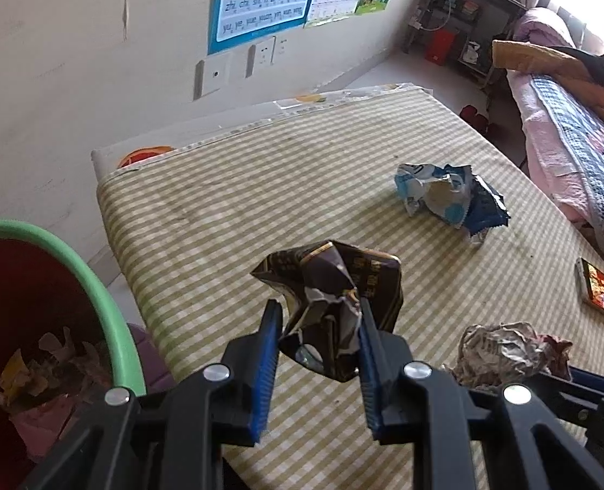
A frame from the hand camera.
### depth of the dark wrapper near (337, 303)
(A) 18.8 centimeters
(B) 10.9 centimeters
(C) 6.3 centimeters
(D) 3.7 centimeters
B

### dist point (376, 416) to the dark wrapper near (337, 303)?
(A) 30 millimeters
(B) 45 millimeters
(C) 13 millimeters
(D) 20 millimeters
B

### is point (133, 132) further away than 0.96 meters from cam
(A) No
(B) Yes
A

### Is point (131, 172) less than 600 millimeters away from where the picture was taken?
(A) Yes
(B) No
A

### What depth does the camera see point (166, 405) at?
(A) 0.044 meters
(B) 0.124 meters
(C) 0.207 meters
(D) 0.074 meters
D

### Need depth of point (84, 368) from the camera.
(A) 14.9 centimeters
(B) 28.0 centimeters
B

